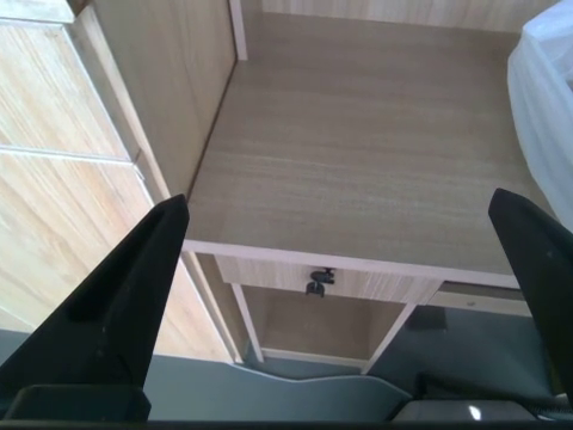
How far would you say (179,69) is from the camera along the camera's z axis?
40.7 centimetres

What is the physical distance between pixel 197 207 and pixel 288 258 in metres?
0.121

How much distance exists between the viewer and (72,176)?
1.249ft

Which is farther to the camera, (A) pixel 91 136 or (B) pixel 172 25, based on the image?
(B) pixel 172 25

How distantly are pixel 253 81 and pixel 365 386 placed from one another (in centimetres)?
79.9

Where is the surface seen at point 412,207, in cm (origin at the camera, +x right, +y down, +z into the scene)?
(14.8, -0.9, 45.9)

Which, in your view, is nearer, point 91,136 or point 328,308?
point 91,136

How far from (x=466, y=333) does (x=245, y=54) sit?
36.31 inches

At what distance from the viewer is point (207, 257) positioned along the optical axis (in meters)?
0.554

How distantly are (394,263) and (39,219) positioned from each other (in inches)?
15.96

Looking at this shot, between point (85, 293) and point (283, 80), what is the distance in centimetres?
54.4

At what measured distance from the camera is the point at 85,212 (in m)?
0.434

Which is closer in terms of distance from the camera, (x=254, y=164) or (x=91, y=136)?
(x=91, y=136)

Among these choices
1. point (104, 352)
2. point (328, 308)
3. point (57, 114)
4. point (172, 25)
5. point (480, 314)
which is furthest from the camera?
point (480, 314)

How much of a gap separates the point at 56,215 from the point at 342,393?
0.810 meters

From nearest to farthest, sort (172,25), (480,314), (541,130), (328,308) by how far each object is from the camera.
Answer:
(172,25)
(541,130)
(328,308)
(480,314)

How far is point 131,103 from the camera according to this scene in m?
0.319

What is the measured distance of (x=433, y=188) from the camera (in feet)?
1.560

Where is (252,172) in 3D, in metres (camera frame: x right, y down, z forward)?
(-0.042, -0.051, 0.487)

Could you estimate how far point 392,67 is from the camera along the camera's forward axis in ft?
1.995

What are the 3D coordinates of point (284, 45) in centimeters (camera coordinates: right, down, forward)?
(-0.3, -27.0, 63.6)

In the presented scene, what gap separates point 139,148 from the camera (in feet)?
1.167

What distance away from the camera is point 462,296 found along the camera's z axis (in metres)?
0.508
